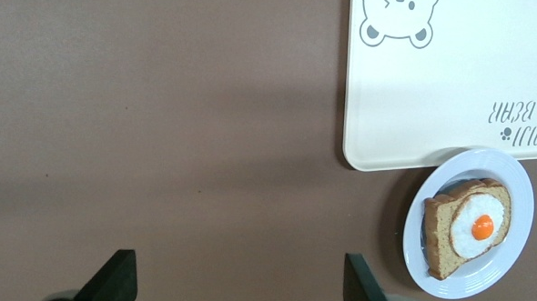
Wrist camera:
Operator: Can you see if the bread near (443, 210) is left of the fingertips? True or false?
Robot: False
